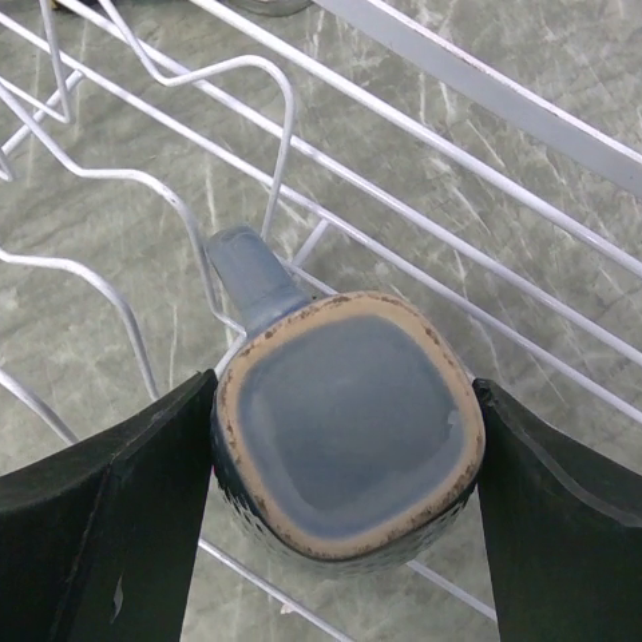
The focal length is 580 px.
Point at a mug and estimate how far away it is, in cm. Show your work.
Pixel: (348, 424)
Edges: (347, 294), (349, 569)
Size in pixels = √((349 - 347)² + (569 - 294)²) = 275 px
True size ≈ 5.3 cm
Depth = focal length · true size / size in pixels = 580 · 5.3 / 275 = 11.2 cm
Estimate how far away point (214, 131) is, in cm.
23.8
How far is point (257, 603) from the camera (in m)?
0.194
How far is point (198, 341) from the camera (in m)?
0.215
